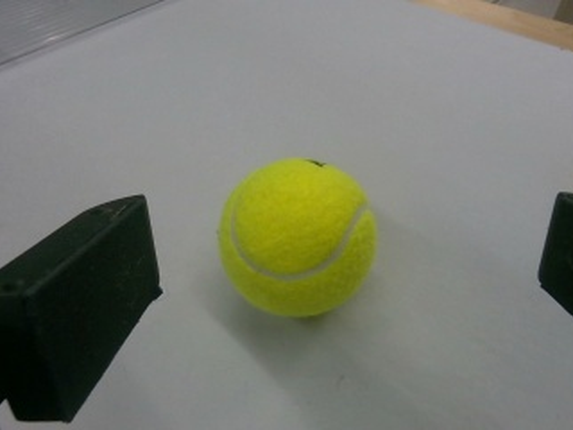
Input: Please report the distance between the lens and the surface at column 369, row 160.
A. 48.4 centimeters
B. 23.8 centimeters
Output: B
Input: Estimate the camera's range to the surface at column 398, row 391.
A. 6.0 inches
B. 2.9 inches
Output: A
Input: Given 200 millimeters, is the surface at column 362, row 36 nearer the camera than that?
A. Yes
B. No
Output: B
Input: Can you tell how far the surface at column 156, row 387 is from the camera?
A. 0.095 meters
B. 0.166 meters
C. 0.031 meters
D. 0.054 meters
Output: B
